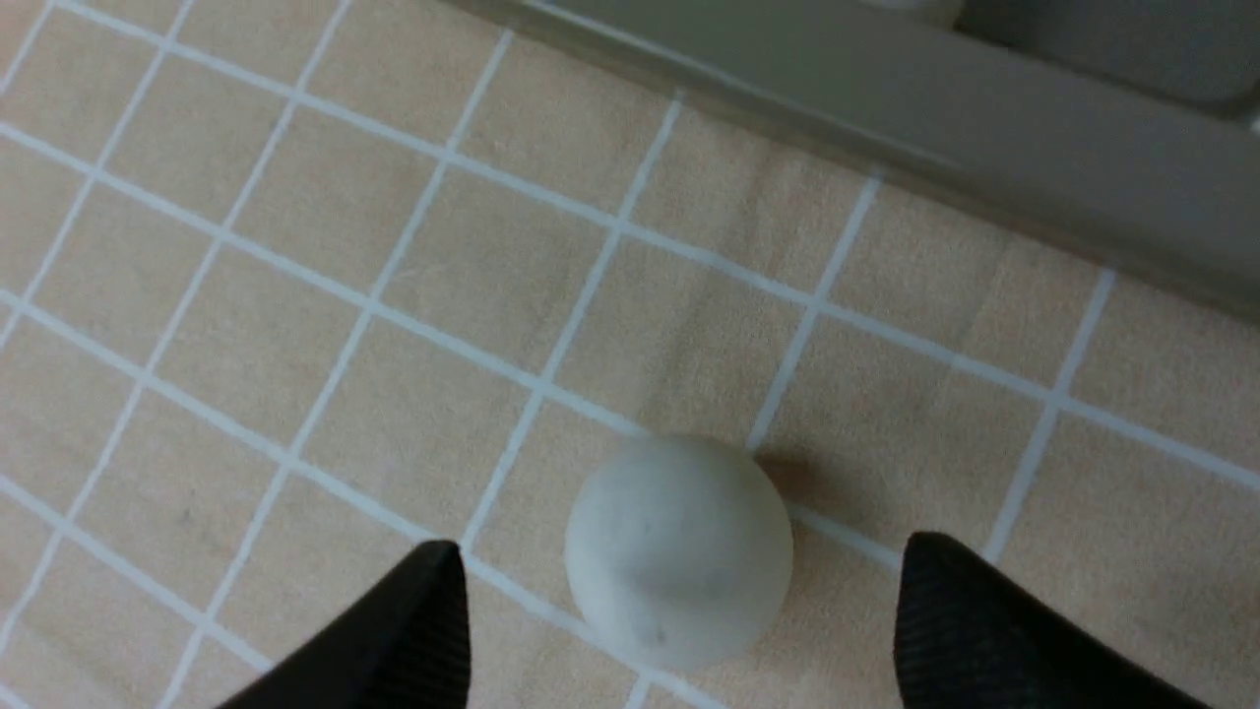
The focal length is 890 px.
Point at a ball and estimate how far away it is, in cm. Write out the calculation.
Location: (680, 528)
Endpoints: (667, 669), (690, 436)
Span in the image = sqrt((690 - 667)**2 + (669 - 436)**2) = 234 px
Physical span ~ 3.8 cm
Depth = focal length * physical span / span in the image = 890 * 3.8 / 234 = 14.5 cm
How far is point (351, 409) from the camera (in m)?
0.204
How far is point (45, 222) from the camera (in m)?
0.239
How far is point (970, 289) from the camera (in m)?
0.177
